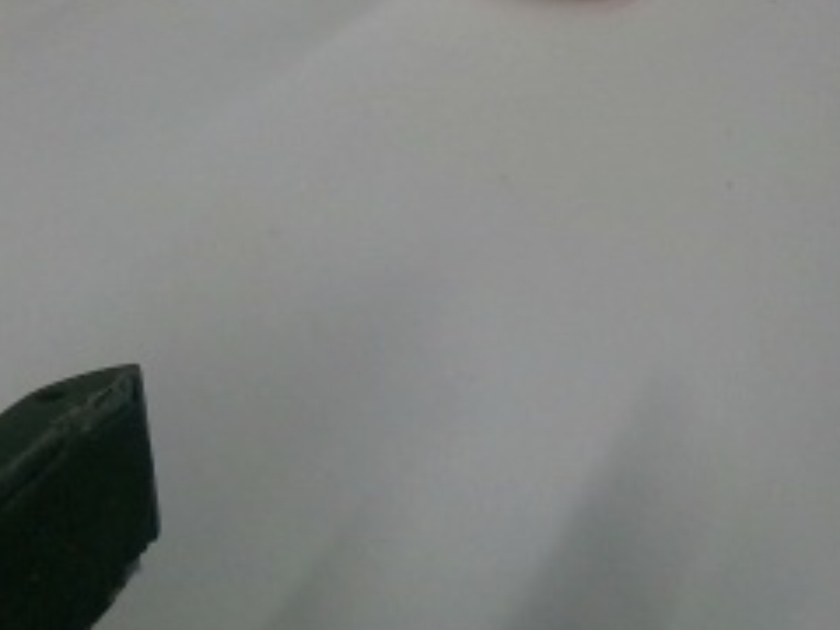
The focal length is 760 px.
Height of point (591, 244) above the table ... 0.0 centimeters
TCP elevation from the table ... 3.9 centimeters
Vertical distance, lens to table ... 13.5 centimeters
